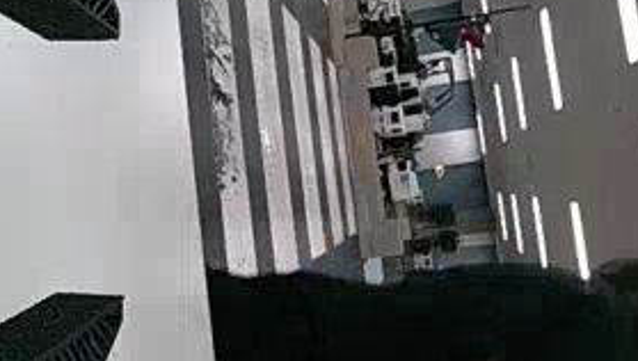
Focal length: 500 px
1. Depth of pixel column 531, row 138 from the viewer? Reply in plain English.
The depth of pixel column 531, row 138 is 8.15 m.
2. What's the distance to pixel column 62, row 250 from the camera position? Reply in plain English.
In camera coordinates, pixel column 62, row 250 has a depth of 0.45 m.
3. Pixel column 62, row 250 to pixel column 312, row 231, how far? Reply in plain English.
The segment joining pixel column 62, row 250 and pixel column 312, row 231 has a length of 3.93 m.
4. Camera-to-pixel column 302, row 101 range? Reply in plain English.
The estimated depth of pixel column 302, row 101 from the camera is 4.62 m.
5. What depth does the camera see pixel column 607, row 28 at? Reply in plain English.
The camera is separated from pixel column 607, row 28 by 4.35 m.
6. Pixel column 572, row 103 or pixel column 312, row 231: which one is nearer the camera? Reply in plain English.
Comparing pixel column 572, row 103 and pixel column 312, row 231, the smaller distance from the camera belongs to pixel column 312, row 231.
